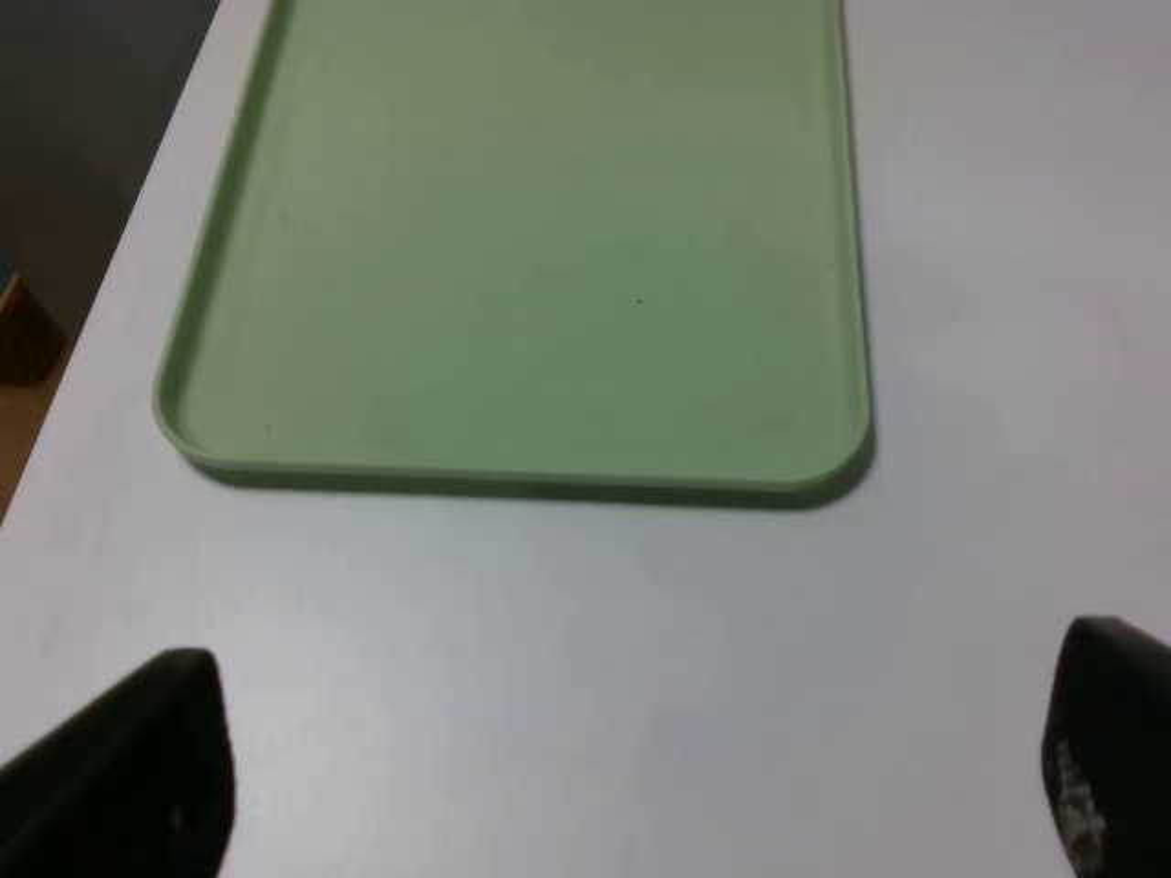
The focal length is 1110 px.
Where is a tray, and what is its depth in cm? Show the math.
Pixel: (531, 246)
Endpoints: (198, 249), (855, 249)
Size in the image = 855 − 198 = 657 px
Real size ≈ 25.9 cm
Distance from the camera = focal length × real size ÷ size in the image = 1110 × 25.9 ÷ 657 = 43.8 cm
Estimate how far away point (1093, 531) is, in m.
0.381
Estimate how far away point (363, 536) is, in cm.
38.2
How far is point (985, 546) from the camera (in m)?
0.378
